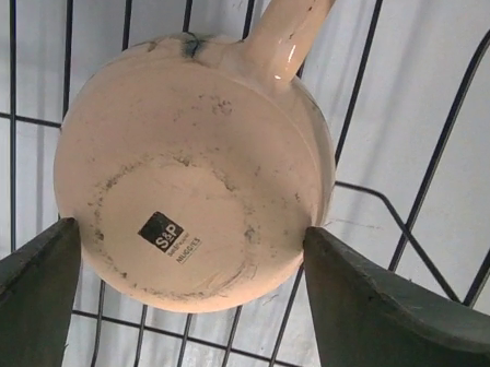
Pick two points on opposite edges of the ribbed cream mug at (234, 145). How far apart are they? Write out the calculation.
True span ≈ 7.5 cm
Endpoints: (172, 35), (300, 260)
Span in the image = √((300 - 172)² + (260 - 35)²) = 259 px
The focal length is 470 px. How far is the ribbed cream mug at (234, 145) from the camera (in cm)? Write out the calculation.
Distance = focal length × true span / span in the image = 470 × 7.5 / 259 = 13.6 cm
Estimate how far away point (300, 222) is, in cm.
13.5
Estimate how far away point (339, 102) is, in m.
0.23
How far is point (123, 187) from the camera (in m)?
0.14
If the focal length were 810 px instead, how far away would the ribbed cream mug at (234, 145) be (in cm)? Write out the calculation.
Distance = focal length × true span / span in the image = 810 × 7.5 / 259 = 23.5 cm
